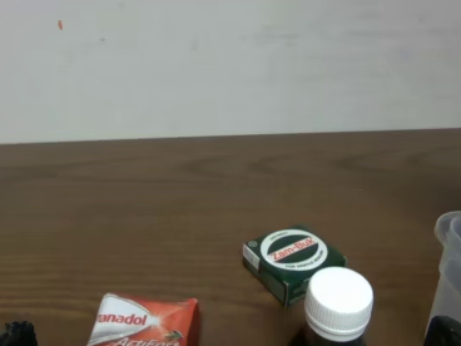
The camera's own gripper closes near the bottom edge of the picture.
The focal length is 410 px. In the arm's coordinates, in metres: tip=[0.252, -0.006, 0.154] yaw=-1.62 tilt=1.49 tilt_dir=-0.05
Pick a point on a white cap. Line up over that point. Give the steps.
White cap: pixel (338, 301)
Spot straight below the gripper: below the picture
Error right in the picture ≈ 0.053 m
Error up in the picture ≈ 0.068 m
Picture right, in the arm's axes = (cos(yaw), sin(yaw)) = (cos(-1.62), sin(-1.62)) = (-0.049, -0.999)
Picture up, in the arm's axes = (-sin(yaw), cos(yaw)) = (0.999, -0.049)
Move = error right * picture right + error up * picture up = 0.053 * (-0.049, -0.999) + 0.068 * (0.999, -0.049) = (0.065, -0.056) m
Target = tip + move = (0.252, -0.006) + (0.065, -0.056) = (0.317, -0.062) m
Length of the move = sqrt(0.065^2 + (-0.056)^2) = 0.086 m
Already lined up (within 0.02 m)? 0.086 >= 0.02, so no
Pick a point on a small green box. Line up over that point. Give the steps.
Small green box: pixel (286, 256)
Spot straight below the gripper: below the picture
Error right in the picture ≈ 0.053 m
Error up in the picture ≈ 0.203 m
Picture right, in the arm's axes = (cos(yaw), sin(yaw)) = (cos(-1.62), sin(-1.62)) = (-0.049, -0.999)
Picture up, in the arm's axes = (-sin(yaw), cos(yaw)) = (0.999, -0.049)
Move = error right * picture right + error up * picture up = 0.053 * (-0.049, -0.999) + 0.203 * (0.999, -0.049) = (0.200, -0.063) m
Target = tip + move = (0.252, -0.006) + (0.200, -0.063) = (0.452, -0.069) m
Length of the move = sqrt(0.200^2 + (-0.063)^2) = 0.210 m
Already lined up (within 0.02 m)? 0.210 >= 0.02, so no
